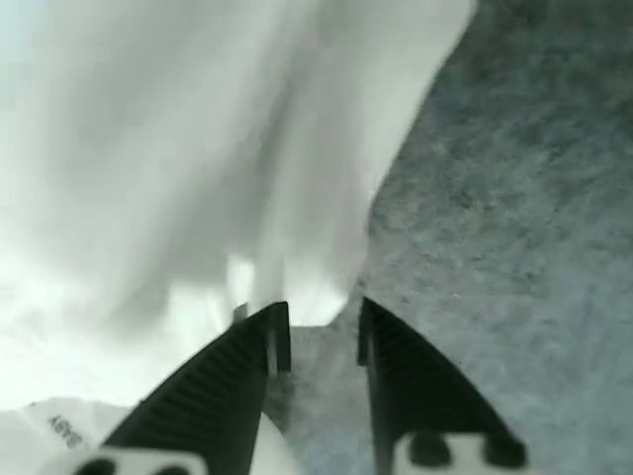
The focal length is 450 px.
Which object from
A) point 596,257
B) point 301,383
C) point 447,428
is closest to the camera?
point 447,428

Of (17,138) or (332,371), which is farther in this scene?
(332,371)

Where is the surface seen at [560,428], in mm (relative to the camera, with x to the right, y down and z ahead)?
(94, 73, 172)

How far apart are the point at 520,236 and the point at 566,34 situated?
0.060 metres

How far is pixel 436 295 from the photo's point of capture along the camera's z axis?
0.505 ft

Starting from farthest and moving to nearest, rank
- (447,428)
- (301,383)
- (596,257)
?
(301,383)
(596,257)
(447,428)

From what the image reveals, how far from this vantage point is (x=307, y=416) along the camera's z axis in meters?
0.175

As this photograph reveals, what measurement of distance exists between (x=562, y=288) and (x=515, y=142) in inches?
2.12

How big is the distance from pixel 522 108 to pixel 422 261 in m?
0.055

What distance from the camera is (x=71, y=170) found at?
0.136 m

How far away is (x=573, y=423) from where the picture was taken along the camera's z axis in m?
0.171

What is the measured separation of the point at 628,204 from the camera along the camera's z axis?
14.1 centimetres

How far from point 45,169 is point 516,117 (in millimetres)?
141

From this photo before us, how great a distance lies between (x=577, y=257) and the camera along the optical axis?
147 mm

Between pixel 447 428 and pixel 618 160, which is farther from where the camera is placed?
pixel 618 160

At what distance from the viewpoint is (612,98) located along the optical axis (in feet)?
0.424

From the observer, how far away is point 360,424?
0.176 meters

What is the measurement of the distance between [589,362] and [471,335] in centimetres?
4.5

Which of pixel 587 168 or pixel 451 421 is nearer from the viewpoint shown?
pixel 451 421

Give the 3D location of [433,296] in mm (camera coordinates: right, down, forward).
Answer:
(41, 20, 154)

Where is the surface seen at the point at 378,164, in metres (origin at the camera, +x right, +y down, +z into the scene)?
(0.020, -0.023, 0.140)

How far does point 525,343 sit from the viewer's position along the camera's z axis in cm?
16.0

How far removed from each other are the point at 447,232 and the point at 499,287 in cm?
2.8
